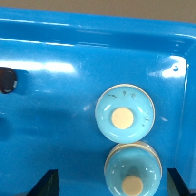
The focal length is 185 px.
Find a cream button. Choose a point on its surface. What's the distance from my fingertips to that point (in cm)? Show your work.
Where the fingertips would meet: pixel (112, 171), depth ≈ 16.4 cm
Cream button: pixel (133, 177), depth ≈ 17.6 cm
Forward = object depth − fingertip depth = 17.6 − 16.4 = 1.2 cm
Right of the fingertips ≈ 1.9 cm
Down from the fingertips ≈ 0.9 cm
Total distance = √(forward² + right² + down²) = √(1.2² + 1.9² + 0.9²) = 2.4 cm
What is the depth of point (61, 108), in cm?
21.5
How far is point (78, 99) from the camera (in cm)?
21.2
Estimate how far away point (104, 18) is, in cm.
17.1
